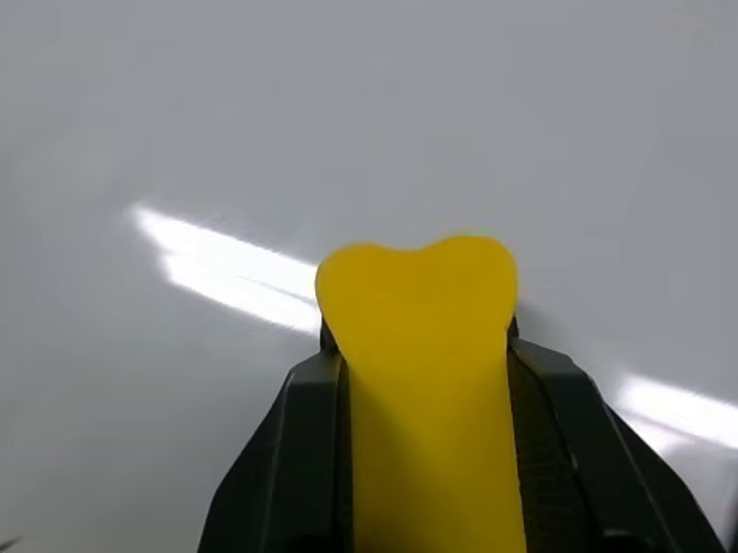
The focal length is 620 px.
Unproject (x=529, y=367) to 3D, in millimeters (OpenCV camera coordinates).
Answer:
(22, 13, 85)

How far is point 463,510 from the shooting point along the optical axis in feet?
0.273

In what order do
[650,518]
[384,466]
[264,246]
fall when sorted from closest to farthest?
[650,518] → [384,466] → [264,246]

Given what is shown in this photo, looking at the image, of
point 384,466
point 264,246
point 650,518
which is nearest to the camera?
point 650,518

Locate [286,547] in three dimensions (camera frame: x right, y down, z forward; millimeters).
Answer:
(-8, 27, 60)

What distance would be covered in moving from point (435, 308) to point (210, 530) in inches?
1.96

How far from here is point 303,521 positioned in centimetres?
6.1

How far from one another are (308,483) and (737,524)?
7.7cm

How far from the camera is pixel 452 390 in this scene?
9.1 centimetres

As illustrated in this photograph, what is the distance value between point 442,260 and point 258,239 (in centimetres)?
4.7

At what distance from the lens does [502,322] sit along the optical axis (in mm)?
97

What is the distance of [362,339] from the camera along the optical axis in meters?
0.097

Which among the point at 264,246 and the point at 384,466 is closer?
the point at 384,466

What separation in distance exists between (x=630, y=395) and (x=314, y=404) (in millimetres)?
62

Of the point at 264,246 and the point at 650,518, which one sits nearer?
the point at 650,518

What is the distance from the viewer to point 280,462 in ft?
0.220

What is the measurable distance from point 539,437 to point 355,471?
0.090 ft

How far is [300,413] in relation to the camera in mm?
75

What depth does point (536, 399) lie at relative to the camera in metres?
0.080

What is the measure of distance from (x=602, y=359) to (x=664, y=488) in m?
0.047

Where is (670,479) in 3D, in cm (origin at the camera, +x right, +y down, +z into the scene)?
(3.4, 2.3, 6.7)

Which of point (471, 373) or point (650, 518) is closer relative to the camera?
point (650, 518)

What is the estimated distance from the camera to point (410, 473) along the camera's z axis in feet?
0.282
